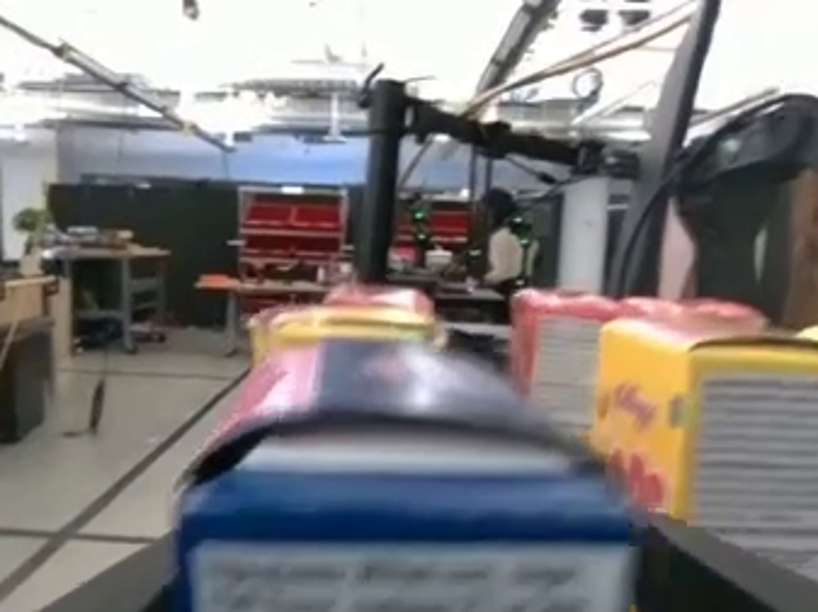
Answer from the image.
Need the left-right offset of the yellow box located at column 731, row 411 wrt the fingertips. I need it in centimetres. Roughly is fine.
7 cm to the right.
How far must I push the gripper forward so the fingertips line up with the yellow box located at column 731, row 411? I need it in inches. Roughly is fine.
3 in.
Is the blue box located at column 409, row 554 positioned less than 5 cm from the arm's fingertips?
Yes.
